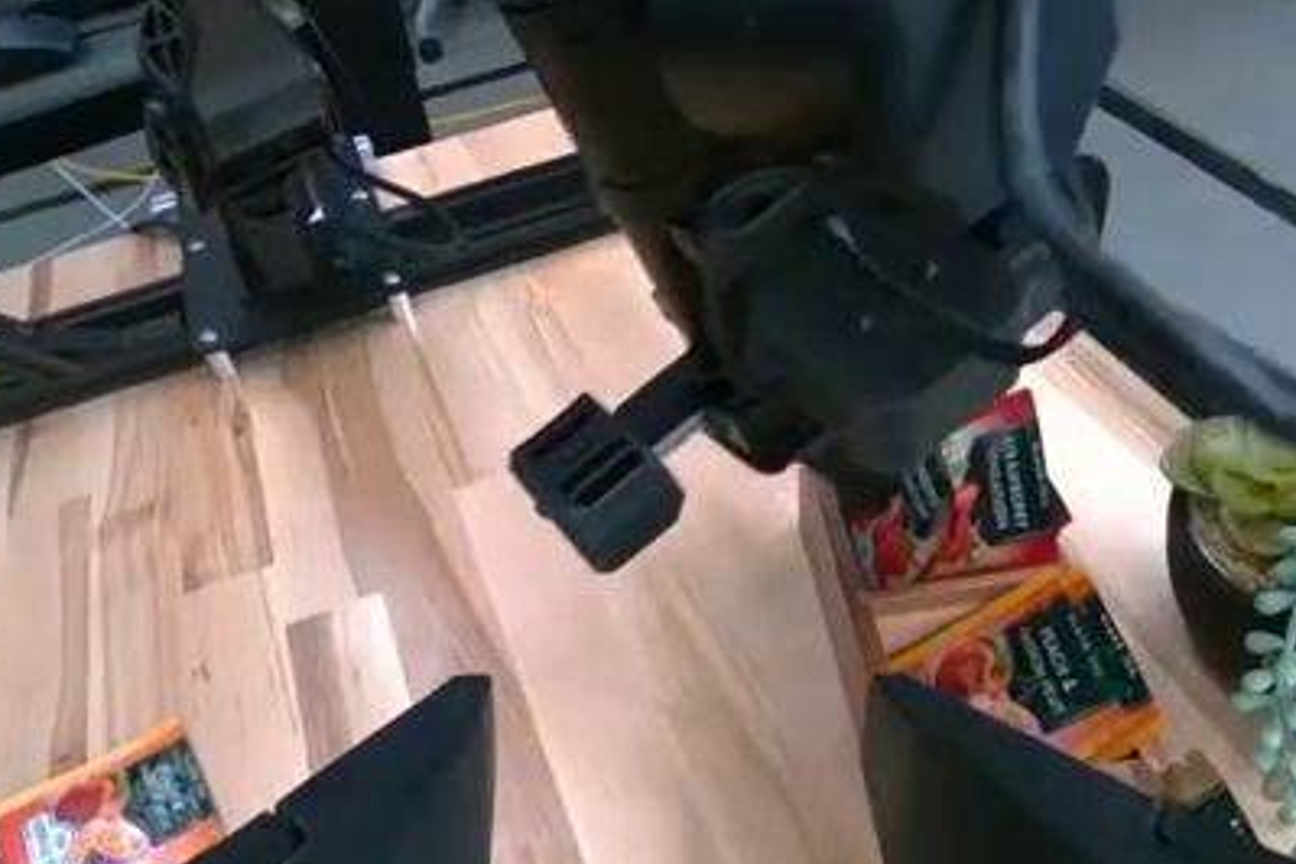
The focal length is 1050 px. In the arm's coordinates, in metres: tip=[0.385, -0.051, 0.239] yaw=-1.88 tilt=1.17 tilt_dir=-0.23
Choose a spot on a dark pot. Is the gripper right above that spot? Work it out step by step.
Dark pot: at (1216, 609)
Where the gripper would land: below the image
Offset right in the image ≈ 0.160 m
Offset up in the image ≈ 0.169 m
Image right, in the arm's axes = (cos(yaw), sin(yaw)) = (cos(-1.88), sin(-1.88)) = (-0.304, -0.953)
Image up, in the arm's axes = (-sin(yaw), cos(yaw)) = (0.953, -0.304)
Move = offset right × image right + offset up × image up = 0.160 × (-0.304, -0.953) + 0.169 × (0.953, -0.304) = (0.112, -0.204) m
Target = tip + move = (0.385, -0.051) + (0.112, -0.204) = (0.497, -0.255) m
Distance to move = √(0.112² + (-0.204)²) = 0.233 m
Lined up (within 0.02 m)? 0.233 ≥ 0.02, so no
